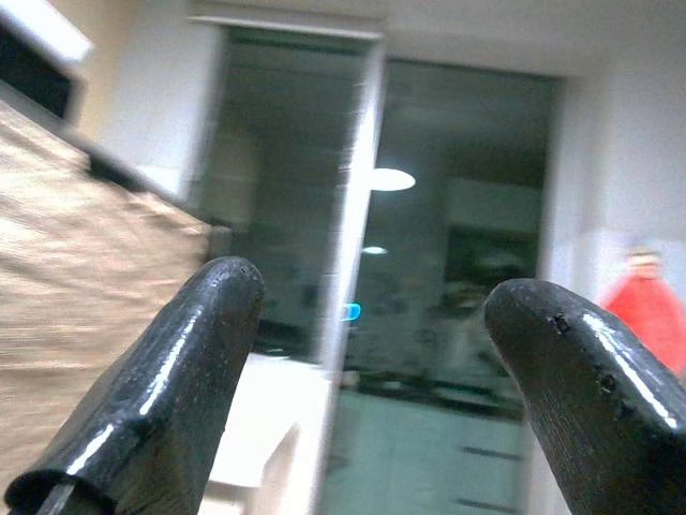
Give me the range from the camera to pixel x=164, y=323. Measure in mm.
74

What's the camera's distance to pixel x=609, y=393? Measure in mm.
65

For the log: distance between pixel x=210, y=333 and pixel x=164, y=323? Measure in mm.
12

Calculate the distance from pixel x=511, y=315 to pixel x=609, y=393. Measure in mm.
28

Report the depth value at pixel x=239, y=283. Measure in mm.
91

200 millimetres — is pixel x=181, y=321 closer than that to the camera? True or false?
true

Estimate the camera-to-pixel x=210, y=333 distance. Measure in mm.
67

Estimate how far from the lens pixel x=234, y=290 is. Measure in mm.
85

